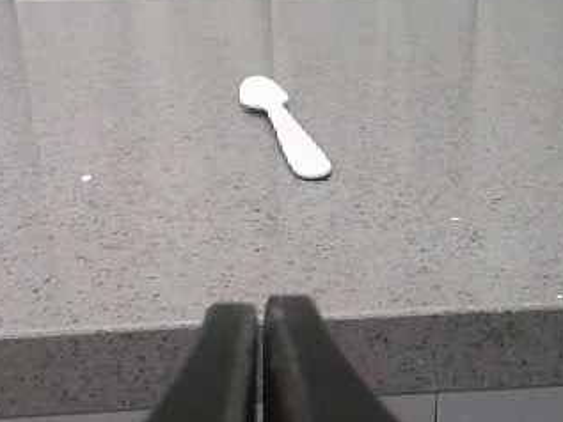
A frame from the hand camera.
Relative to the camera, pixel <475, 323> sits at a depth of 14.7 in.
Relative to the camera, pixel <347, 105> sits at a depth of 23.8 in.
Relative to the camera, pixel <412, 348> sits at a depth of 14.8 in.
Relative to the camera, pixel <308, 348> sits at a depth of 4.1 in.
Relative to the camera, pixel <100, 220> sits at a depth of 17.6 in.
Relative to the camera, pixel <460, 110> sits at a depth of 23.4 in.
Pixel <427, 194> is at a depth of 18.6 in.
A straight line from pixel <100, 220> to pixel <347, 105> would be 8.7 in long.
